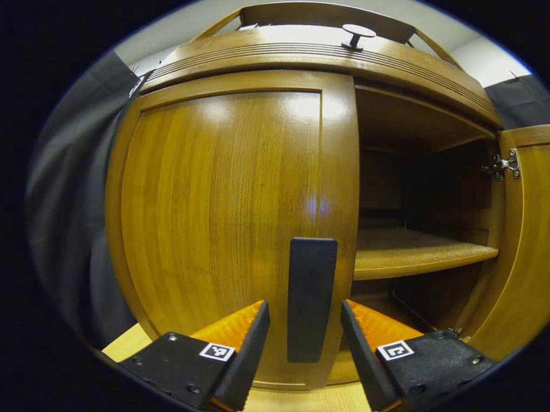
[INFO] camera range to the spot at pixel (280, 130): 14.9 cm
[INFO] camera depth of the spot at pixel (356, 78): 14.3 cm
[INFO] measured depth of the spot at pixel (225, 187): 15.6 cm
[INFO] the spot at pixel (247, 99) depth from viewpoint: 15.0 cm
[INFO] viewer distance to the spot at pixel (327, 216): 14.8 cm
[INFO] the spot at pixel (292, 77) observed depth: 14.3 cm
[INFO] distance the spot at pixel (292, 77) to the spot at pixel (194, 135): 11.2 cm
[INFO] 3D distance between the spot at pixel (280, 130) and the spot at pixel (247, 99): 5.1 cm
